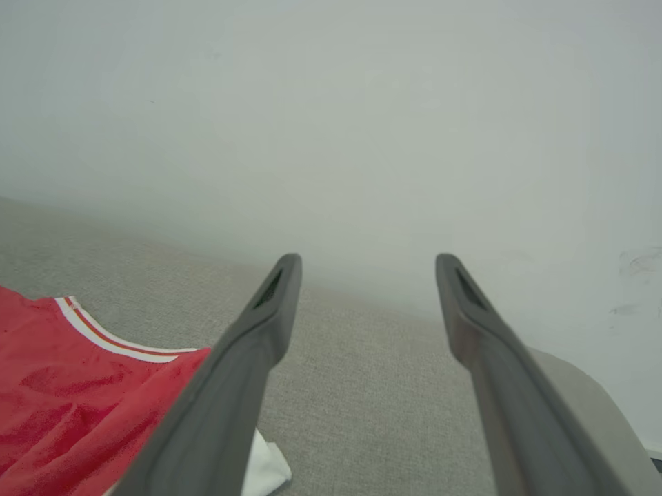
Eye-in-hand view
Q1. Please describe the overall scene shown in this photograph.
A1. Two grey gripper fingers extend from the bottom of the frame over a grey fabric-like surface. A red cloth with a white-and-red striped edge lies at the lower left, with a small piece of white material near it. A plain, pale wall fills the background.

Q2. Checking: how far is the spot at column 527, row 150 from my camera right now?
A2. 45.3 cm

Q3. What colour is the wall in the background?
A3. The wall is a pale greyish white.

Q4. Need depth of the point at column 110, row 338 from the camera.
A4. 31.6 cm

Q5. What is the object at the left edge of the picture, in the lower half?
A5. A red cloth with striped trim.

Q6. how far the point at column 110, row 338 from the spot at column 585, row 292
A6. 64.9 cm

